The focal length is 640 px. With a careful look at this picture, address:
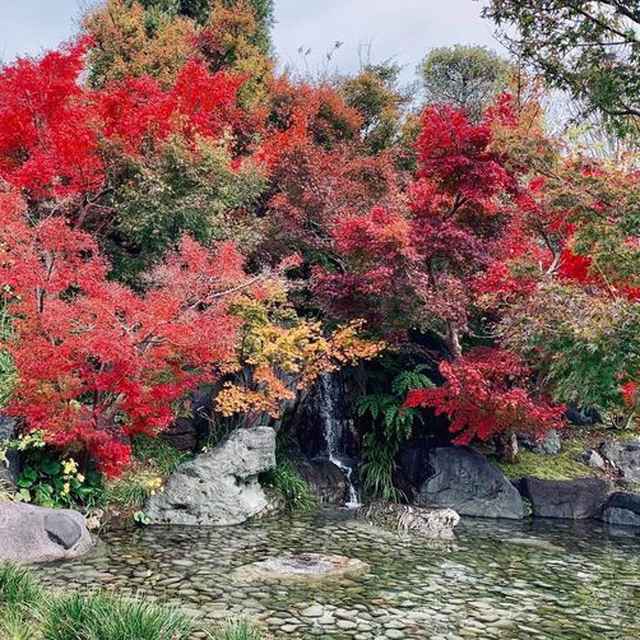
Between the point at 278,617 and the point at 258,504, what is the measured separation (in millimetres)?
4764

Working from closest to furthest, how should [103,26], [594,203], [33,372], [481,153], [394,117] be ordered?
[594,203] < [33,372] < [481,153] < [103,26] < [394,117]

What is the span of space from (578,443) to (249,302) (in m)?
9.22

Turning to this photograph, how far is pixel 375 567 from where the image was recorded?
8.45 metres

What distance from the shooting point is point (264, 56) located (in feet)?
69.3

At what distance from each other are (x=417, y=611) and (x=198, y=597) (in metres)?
2.37

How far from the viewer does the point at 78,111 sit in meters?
12.0

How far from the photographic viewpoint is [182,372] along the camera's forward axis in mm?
10003

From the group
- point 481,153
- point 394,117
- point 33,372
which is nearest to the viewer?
point 33,372

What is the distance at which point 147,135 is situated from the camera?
42.8 feet

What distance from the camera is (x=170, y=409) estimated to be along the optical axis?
1030cm

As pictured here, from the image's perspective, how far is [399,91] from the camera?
79.7 ft

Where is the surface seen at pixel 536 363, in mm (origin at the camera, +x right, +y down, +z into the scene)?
(3799, 771, 11080)

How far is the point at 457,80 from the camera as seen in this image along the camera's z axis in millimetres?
25682

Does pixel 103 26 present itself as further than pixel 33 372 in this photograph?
Yes

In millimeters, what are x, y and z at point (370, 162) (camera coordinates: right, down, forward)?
(1296, -4045, 16172)

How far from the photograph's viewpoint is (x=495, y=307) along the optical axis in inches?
468

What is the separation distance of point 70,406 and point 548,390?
8756mm

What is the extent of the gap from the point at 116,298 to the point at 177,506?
379 centimetres

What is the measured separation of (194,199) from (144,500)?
18.9 ft

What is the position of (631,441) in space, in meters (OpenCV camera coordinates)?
(7.29, 2.84, 14.72)

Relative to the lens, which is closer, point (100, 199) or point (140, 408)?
point (140, 408)

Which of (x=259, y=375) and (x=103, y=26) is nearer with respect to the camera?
(x=259, y=375)
